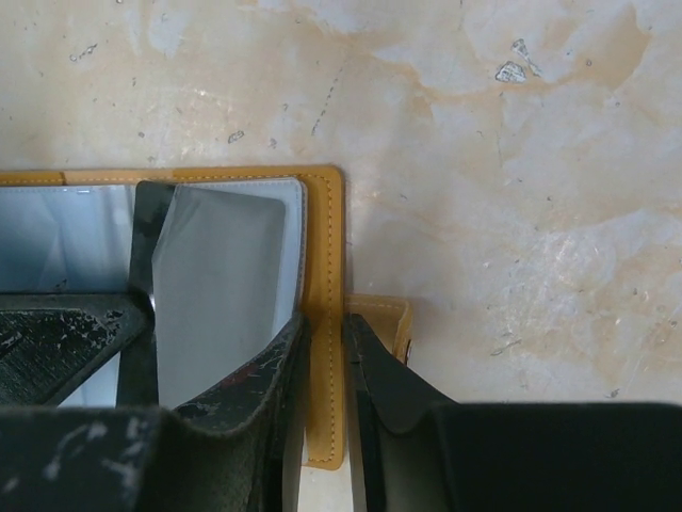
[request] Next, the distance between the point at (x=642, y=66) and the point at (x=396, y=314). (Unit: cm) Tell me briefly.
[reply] distance from the point at (x=642, y=66) to the point at (x=396, y=314) is roughly 9.7 cm
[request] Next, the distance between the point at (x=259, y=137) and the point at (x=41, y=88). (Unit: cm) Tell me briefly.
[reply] distance from the point at (x=259, y=137) to the point at (x=41, y=88) is roughly 8.5 cm
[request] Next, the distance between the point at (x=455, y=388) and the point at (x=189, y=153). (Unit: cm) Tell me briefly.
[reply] distance from the point at (x=455, y=388) to the point at (x=189, y=153) is roughly 11.8 cm
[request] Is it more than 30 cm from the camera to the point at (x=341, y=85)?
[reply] no
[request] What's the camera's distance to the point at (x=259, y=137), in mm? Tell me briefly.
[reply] Looking through the camera, the point at (x=259, y=137) is about 149 mm away.
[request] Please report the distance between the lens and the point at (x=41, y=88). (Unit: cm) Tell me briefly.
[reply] The distance between the lens and the point at (x=41, y=88) is 16.3 cm.
